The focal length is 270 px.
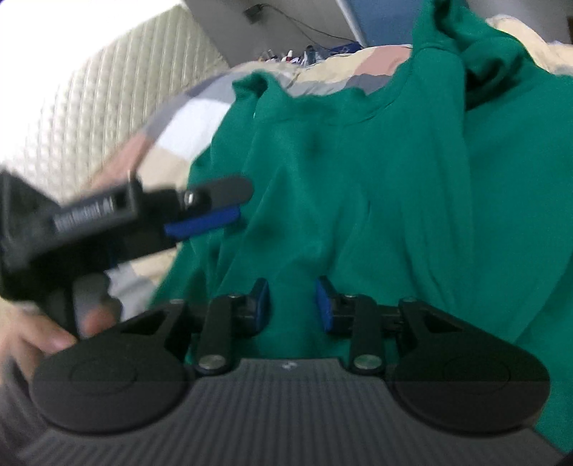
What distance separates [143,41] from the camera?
27.27 inches

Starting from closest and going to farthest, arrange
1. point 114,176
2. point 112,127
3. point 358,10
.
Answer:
point 114,176 → point 112,127 → point 358,10

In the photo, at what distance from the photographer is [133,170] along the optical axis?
0.560 meters

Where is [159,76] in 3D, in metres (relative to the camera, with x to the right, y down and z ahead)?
(-0.484, -0.530, 0.774)

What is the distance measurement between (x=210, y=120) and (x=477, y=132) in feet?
1.987

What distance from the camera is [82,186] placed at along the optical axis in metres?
0.637

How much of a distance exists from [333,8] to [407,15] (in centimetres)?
38.0

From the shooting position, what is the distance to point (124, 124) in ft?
2.334

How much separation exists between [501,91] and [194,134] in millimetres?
643

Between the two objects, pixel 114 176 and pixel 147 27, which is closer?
pixel 114 176

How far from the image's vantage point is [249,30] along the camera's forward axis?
1144mm

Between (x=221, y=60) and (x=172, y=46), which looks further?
(x=221, y=60)

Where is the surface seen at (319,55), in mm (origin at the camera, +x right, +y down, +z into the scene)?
(143, -860, 1170)

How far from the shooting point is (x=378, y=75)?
0.523 m

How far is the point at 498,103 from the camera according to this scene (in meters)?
0.195

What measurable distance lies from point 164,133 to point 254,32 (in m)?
0.985

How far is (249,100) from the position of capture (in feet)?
1.405
